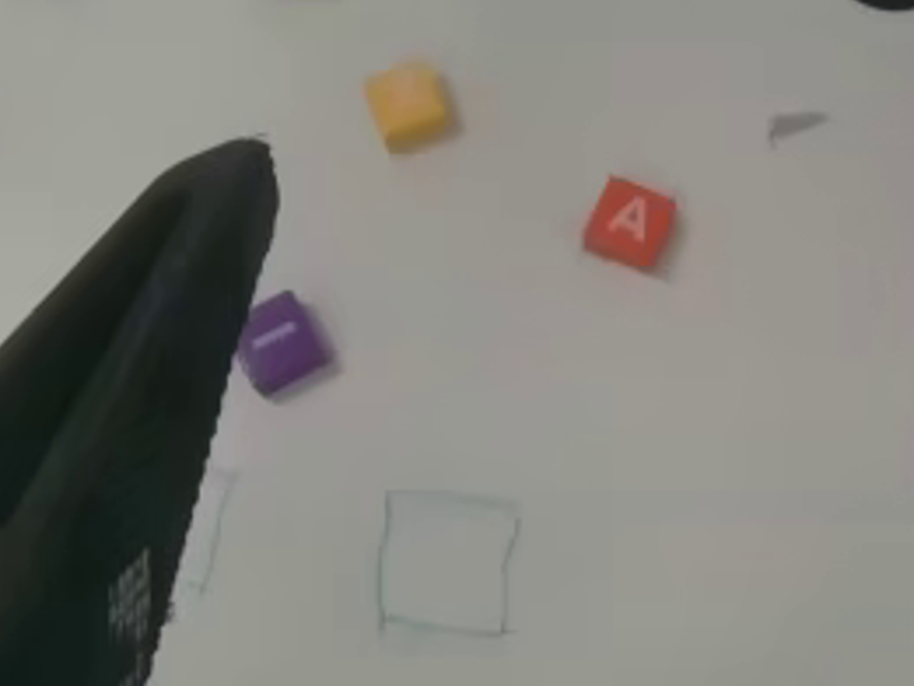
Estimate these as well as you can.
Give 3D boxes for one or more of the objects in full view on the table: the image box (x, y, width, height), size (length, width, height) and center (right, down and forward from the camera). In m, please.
yellow cube: [364, 60, 88, 94], [0.034, 0.033, 0.017], [-0.019, -0.100, 0.490] m

